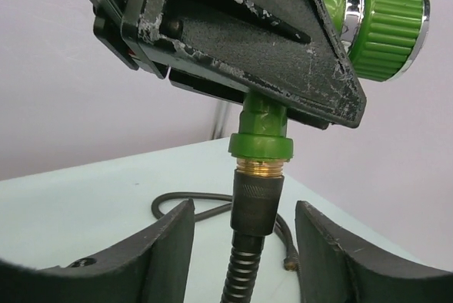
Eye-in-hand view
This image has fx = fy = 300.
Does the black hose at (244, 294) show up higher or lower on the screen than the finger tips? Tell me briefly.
The black hose at (244, 294) is lower in the shot.
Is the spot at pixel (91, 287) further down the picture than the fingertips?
Yes.
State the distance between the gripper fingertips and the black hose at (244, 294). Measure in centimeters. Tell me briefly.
The black hose at (244, 294) is located 4.0 cm from the end effector's fingertips.
